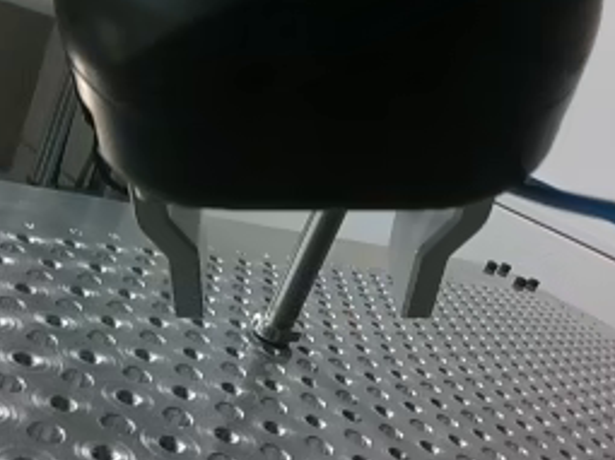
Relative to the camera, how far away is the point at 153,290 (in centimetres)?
26.9

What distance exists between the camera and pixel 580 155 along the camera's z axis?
135.5cm

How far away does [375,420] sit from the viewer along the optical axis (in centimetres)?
24.5

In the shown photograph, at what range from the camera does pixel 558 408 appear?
354 mm

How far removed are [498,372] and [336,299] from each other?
0.087m

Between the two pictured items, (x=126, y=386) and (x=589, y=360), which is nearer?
(x=126, y=386)

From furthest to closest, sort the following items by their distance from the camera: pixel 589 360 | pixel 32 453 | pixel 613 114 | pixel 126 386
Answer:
pixel 613 114 > pixel 589 360 > pixel 126 386 > pixel 32 453

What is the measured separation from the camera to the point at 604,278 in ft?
3.618

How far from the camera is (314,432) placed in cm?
21.8

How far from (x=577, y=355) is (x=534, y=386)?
12.6cm

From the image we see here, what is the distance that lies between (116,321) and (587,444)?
0.210m

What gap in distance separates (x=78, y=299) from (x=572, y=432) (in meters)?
0.223

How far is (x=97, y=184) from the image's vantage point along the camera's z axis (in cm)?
209.3

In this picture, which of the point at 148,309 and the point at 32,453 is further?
the point at 148,309

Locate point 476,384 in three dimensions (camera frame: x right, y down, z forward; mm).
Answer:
(76, 70, 334)

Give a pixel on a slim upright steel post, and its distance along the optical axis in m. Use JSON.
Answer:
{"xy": [297, 273], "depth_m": 0.266}

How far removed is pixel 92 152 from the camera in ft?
6.806

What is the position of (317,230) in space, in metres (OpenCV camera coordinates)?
(0.003, 0.000, 0.264)
